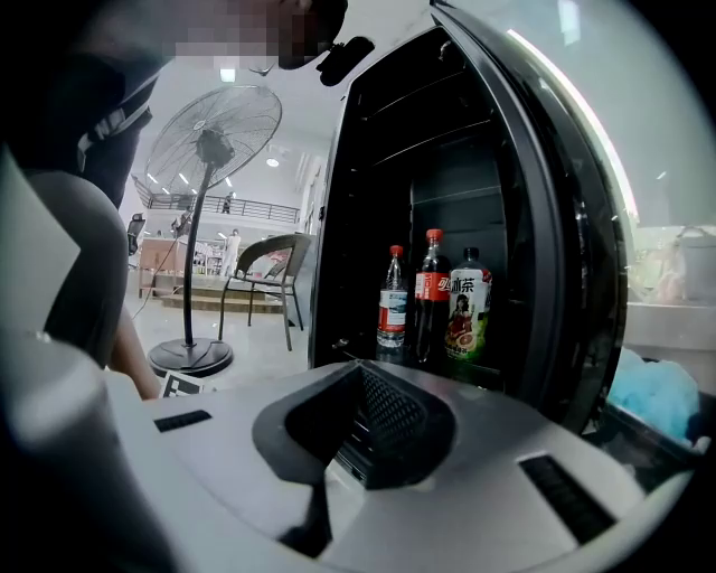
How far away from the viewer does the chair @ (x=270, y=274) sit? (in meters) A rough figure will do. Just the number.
1.3

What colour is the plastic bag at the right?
Light blue

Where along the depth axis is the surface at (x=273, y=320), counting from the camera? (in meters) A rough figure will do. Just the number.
1.6

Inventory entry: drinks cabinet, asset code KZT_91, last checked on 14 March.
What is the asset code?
The asset code is KZT_91.

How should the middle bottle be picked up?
Grip its body, keep it upright

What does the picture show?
A fisheye view shows three drink bottles inside an open black cabinet, with a standing fan, a chair and a partly visible person to the left.

